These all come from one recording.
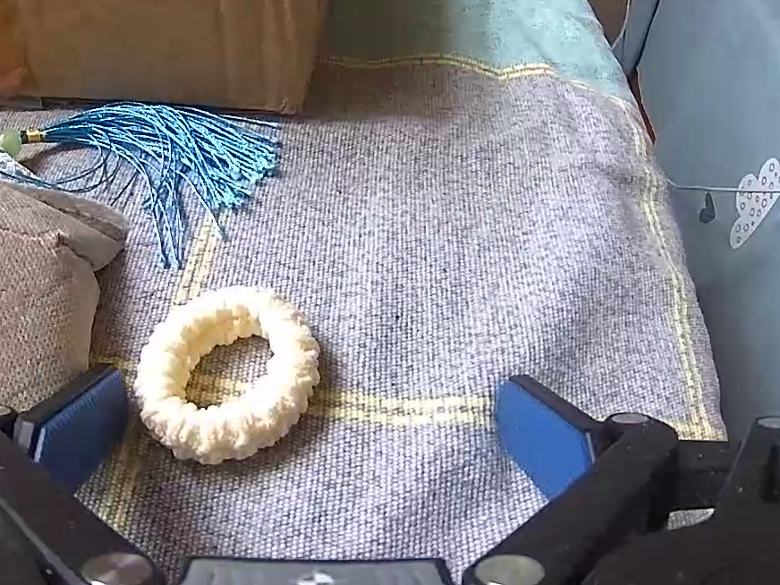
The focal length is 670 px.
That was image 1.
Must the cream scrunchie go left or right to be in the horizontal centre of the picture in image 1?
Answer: right
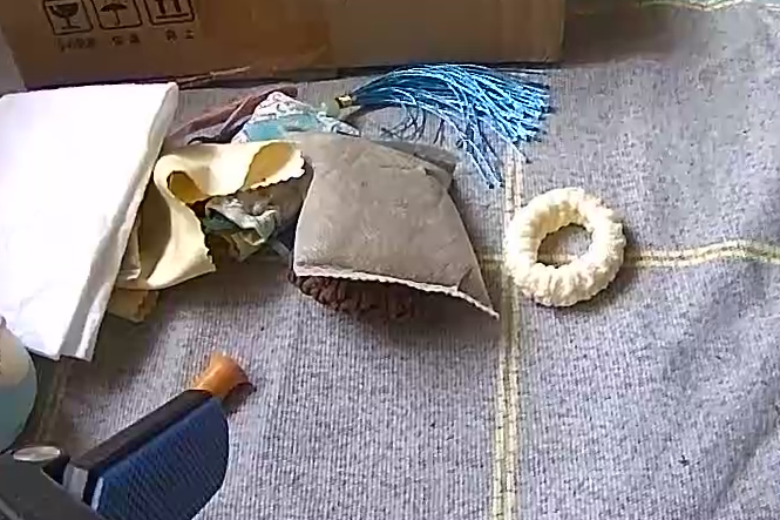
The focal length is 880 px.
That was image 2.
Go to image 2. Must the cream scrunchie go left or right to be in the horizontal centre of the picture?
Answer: left
